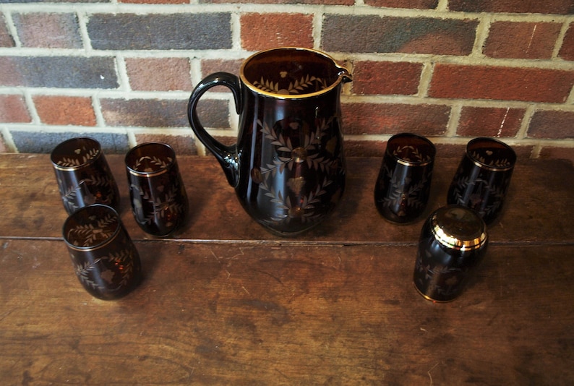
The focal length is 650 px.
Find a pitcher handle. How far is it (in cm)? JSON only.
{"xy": [200, 131], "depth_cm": 74.6}
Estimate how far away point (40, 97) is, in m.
0.906
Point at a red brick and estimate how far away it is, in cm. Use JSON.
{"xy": [394, 118], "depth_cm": 90.3}
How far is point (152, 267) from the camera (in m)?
0.757
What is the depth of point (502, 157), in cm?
81.2
